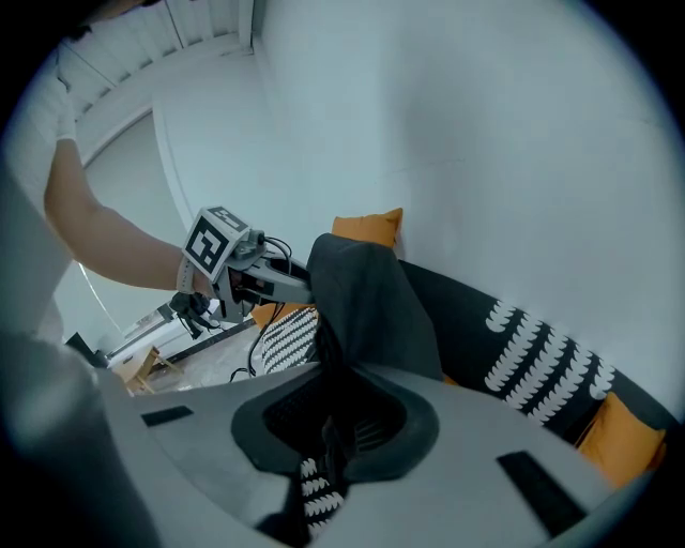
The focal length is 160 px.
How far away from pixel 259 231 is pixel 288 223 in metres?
1.18

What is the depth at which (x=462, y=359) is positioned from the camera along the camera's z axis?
0.32 m

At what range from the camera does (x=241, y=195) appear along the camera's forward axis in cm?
104.5

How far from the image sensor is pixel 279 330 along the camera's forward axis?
78.7 centimetres

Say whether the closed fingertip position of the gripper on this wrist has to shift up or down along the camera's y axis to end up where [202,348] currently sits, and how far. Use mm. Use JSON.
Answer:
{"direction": "down", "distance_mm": 702}

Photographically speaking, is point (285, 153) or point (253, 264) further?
point (285, 153)

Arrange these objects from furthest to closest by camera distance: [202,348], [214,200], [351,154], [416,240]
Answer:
1. [202,348]
2. [214,200]
3. [351,154]
4. [416,240]

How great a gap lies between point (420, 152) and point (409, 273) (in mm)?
352

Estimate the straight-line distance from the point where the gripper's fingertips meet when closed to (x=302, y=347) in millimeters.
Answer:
633

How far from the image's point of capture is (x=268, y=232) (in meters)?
1.25

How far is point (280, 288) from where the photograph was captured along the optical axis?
0.20 metres

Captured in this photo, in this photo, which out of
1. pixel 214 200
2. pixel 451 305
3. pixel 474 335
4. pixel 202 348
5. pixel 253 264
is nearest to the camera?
pixel 253 264

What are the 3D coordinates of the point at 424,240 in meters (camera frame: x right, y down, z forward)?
(0.237, -0.102, 0.440)

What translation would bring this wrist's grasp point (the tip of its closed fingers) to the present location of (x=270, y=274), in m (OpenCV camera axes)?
(-0.088, -0.054, 0.093)

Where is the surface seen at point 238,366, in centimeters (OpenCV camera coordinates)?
(-86.8, 75.7, 109.6)

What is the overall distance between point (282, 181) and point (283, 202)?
17.2 centimetres

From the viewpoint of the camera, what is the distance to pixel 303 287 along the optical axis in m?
0.21

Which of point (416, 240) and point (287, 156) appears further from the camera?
point (287, 156)

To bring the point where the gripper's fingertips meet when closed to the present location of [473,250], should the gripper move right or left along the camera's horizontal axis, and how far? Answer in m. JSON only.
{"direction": "right", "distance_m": 0.309}

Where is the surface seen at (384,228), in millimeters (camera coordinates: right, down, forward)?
(126, -142, 472)

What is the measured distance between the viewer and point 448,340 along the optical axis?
0.36 meters

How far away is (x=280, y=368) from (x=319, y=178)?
0.97 m

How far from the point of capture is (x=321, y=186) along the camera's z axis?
85.0 centimetres

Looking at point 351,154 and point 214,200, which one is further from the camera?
point 214,200

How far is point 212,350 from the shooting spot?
1.26m

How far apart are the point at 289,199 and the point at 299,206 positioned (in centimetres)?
10.1

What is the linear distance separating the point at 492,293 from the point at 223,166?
63.89 inches
